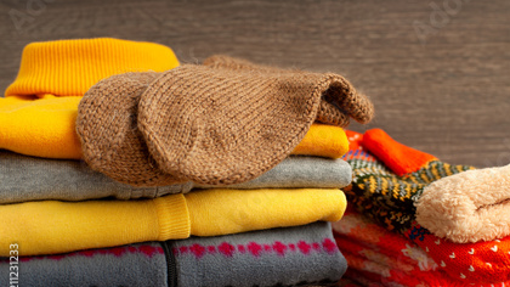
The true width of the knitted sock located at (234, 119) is 95 mm.
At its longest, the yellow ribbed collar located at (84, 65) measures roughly 159 mm.
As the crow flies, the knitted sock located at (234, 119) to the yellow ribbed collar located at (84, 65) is 192 mm.
